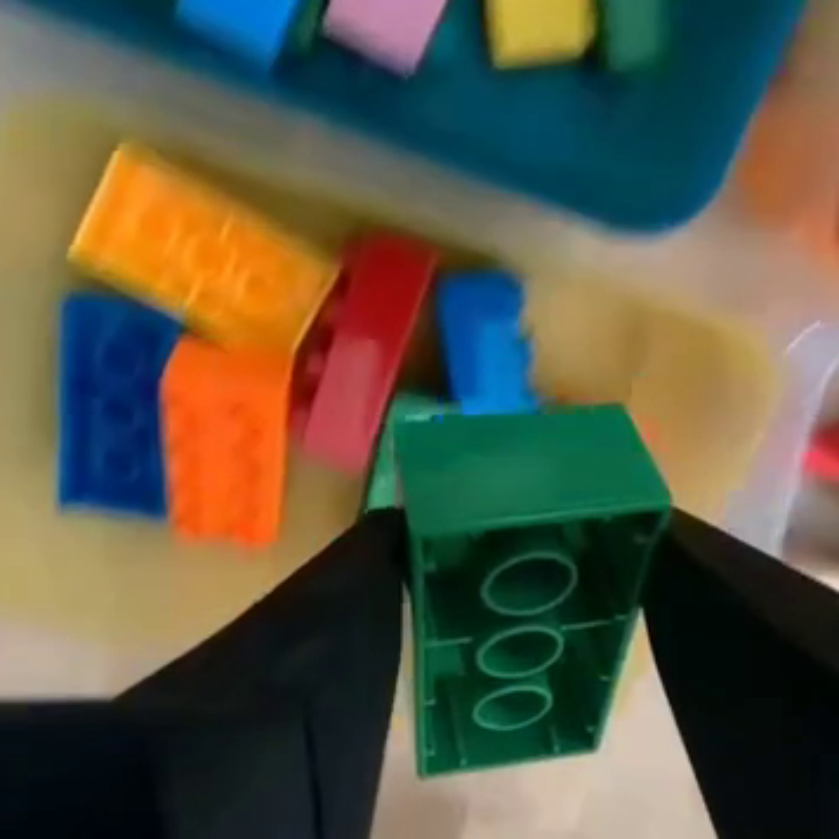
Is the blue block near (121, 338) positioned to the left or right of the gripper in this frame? left
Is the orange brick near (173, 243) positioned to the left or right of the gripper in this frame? left
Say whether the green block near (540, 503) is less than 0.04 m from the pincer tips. Yes.
